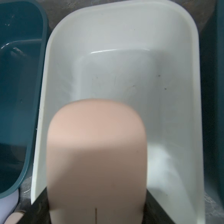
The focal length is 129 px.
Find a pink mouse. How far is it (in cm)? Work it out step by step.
Pixel: (97, 155)
Opposite edges: (46, 164), (147, 164)
Size in pixels = 147 - 46 = 101 px
Real size ≈ 5.3 cm
Distance from the camera = focal length * real size / size in pixels = 129 * 5.3 / 101 = 6.8 cm
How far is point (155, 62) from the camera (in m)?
0.179
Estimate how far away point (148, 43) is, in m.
0.163
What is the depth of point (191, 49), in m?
0.126
